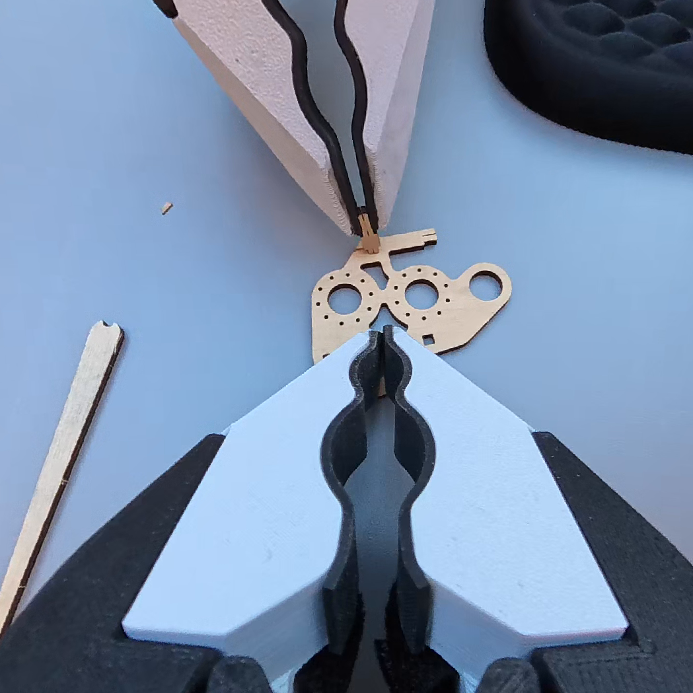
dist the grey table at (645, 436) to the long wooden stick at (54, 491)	16 centimetres.
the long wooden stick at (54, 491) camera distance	15 centimetres.
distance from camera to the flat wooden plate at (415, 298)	16 centimetres.
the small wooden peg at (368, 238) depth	16 centimetres.
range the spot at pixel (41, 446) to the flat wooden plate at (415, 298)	11 centimetres.
